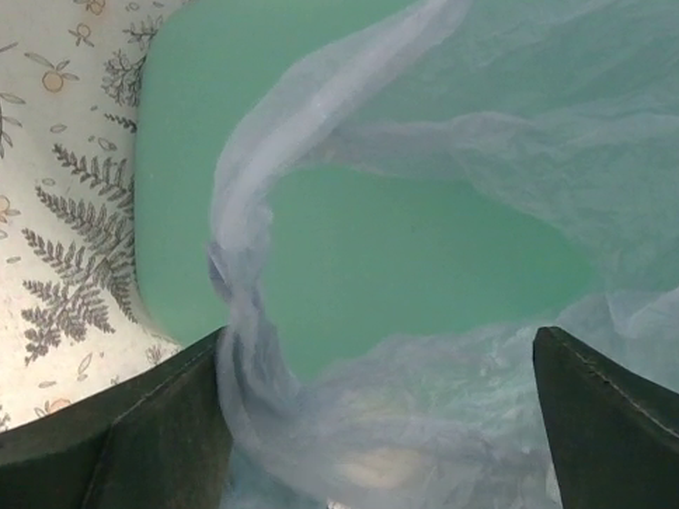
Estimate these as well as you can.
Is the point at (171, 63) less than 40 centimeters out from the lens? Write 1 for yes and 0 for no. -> 1
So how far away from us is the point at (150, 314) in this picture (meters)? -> The camera is 0.301 meters from the point at (150, 314).
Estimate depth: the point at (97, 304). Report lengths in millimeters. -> Maybe 284 millimeters.
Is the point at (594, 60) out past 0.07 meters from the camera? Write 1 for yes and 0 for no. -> 1
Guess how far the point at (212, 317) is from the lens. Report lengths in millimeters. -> The point at (212, 317) sits about 268 millimeters away.
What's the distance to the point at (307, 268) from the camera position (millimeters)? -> Somewhere near 220 millimeters.
